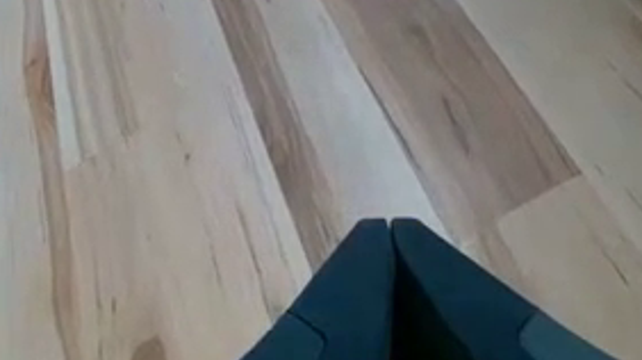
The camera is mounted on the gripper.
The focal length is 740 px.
- camera-to-surface at (x=224, y=340) distance: 24.2 centimeters.
- foreground pick, the surface at (x=565, y=156) vs the surface at (x=313, y=108): The surface at (x=565, y=156).
- the surface at (x=472, y=304) vs the surface at (x=506, y=235) nearer camera: The surface at (x=472, y=304).
- more distant of the surface at (x=552, y=210) / the surface at (x=23, y=3): The surface at (x=23, y=3).
- Euclidean the surface at (x=472, y=304)–the surface at (x=565, y=156): 15.6 centimeters.
